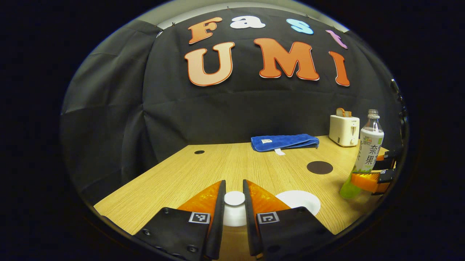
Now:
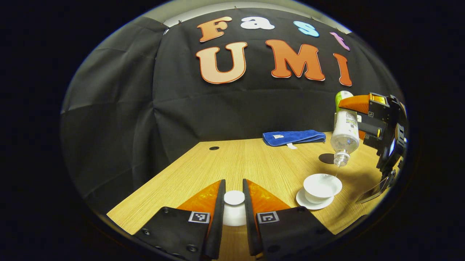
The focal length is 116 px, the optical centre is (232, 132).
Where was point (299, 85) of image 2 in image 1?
[290, 85]
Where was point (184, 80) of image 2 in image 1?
[172, 83]
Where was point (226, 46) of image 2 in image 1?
[214, 47]
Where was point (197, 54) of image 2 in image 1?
[185, 56]
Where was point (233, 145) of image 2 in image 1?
[219, 149]
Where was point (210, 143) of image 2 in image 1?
[197, 146]
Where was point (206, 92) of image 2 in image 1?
[193, 94]
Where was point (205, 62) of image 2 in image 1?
[193, 64]
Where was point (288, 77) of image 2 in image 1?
[278, 77]
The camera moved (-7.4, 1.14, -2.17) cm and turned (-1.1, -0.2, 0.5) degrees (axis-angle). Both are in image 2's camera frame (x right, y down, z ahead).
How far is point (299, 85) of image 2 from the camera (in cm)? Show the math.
In image 1: (290, 85)
Lens distortion: too large to triangulate
Estimated depth ≈ 54.0 cm
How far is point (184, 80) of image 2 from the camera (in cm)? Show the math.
In image 1: (172, 83)
Lens distortion: too large to triangulate
Estimated depth ≈ 60.3 cm
